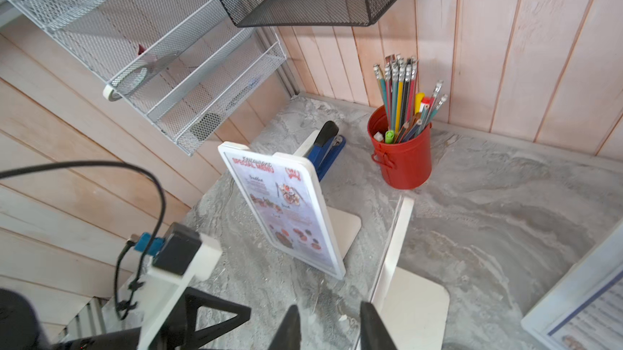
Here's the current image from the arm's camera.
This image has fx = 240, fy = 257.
Q1. Relative to my gripper, is the blue stapler at <326, 146> on the left or the right?
A1. left

Q2. How far does the arm still need to advance before the fingertips are even with the blue stapler at <326, 146>? [inches] Digits only.
A2. 17.0

